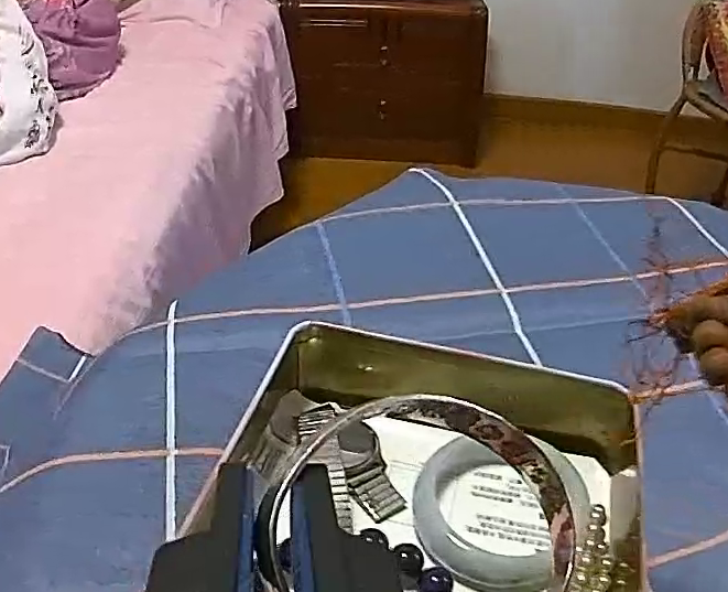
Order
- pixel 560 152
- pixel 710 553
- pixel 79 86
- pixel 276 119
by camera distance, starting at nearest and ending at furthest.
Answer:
pixel 710 553 → pixel 79 86 → pixel 276 119 → pixel 560 152

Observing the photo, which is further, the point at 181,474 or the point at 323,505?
the point at 181,474

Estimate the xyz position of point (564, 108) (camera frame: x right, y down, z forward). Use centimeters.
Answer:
(68.7, -62.3, 216.3)

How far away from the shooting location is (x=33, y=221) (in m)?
0.714

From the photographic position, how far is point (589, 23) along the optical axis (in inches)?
78.82

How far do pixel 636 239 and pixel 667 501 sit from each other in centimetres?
20.9

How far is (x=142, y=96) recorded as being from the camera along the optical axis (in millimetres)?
1057

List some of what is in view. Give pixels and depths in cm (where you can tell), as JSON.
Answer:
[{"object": "pale jade bangle", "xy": [427, 491]}, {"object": "blue checked cloth", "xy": [499, 255], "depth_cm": 40.5}, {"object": "thin silver bangle", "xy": [478, 419]}]

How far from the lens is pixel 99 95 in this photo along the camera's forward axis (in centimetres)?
106.0

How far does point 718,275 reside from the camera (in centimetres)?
40.4

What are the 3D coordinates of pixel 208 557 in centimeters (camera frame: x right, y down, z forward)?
(-2.1, 3.7, 8.9)

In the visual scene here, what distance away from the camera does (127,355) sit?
1.048 feet

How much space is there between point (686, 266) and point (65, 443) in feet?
1.243

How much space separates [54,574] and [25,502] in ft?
0.144

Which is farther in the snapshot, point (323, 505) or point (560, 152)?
point (560, 152)

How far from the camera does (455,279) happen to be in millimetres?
384

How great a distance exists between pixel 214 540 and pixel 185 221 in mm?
764

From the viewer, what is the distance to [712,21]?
1369mm
